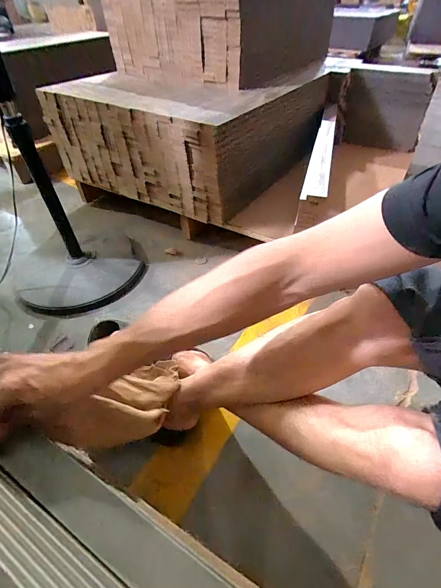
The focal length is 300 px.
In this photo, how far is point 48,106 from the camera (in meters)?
0.902

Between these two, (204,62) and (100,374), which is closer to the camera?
(100,374)

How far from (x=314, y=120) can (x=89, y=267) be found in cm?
98.2

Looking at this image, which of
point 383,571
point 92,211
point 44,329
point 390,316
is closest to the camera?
point 390,316

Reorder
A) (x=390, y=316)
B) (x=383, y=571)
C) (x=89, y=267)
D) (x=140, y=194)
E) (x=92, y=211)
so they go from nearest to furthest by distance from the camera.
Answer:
(x=390, y=316) → (x=383, y=571) → (x=89, y=267) → (x=140, y=194) → (x=92, y=211)

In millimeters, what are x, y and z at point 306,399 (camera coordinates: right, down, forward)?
(119, 146, 417)

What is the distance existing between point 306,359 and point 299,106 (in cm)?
97.1

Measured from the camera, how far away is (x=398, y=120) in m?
1.259

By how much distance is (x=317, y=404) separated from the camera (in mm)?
406

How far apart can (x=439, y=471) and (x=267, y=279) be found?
0.745 feet

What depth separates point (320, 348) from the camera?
374 millimetres

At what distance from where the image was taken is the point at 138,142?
0.815 metres

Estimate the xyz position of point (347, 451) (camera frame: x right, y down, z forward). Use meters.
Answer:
(0.144, 0.178, 0.341)

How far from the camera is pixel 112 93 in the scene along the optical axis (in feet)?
2.629

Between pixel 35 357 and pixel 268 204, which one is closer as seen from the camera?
pixel 35 357

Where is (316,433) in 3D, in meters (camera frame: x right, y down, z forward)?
(0.119, 0.172, 0.372)

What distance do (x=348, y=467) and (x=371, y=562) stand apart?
249 millimetres

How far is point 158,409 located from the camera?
1.475 feet

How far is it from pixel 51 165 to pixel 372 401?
1340 millimetres

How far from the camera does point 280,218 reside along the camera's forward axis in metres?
1.330

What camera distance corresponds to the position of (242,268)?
0.283 meters

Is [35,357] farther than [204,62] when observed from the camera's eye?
No

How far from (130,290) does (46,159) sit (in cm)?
73.7
